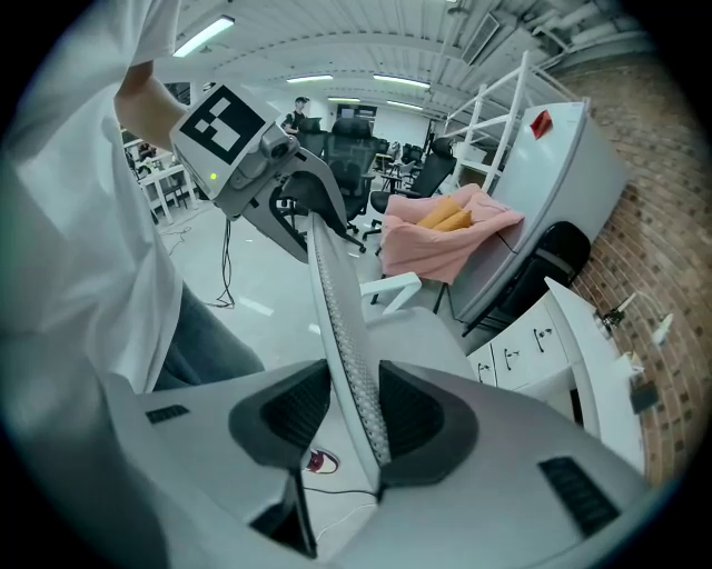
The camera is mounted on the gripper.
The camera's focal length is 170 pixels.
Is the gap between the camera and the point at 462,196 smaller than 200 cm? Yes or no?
yes

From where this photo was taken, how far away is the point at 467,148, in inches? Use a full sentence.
The distance from the camera to the point at 467,148 is 56.4 in.

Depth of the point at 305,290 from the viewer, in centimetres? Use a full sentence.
The distance between the lens and the point at 305,290 is 121.9 cm.

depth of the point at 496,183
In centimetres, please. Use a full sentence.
The point at 496,183 sits 90.4 cm from the camera.

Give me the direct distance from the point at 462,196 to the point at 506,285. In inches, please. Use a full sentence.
The real-world distance between the point at 462,196 and the point at 506,285 is approximately 28.2 in.

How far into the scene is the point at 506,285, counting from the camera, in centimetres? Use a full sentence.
The point at 506,285 sits 80.4 cm from the camera.

